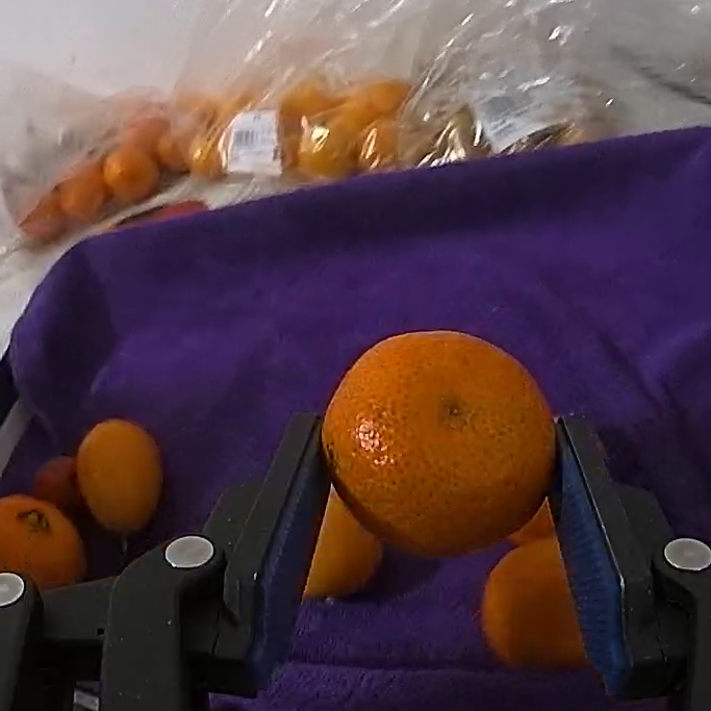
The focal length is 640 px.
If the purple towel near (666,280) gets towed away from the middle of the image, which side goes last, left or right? left
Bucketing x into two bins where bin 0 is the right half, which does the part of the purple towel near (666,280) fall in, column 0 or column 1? column 0
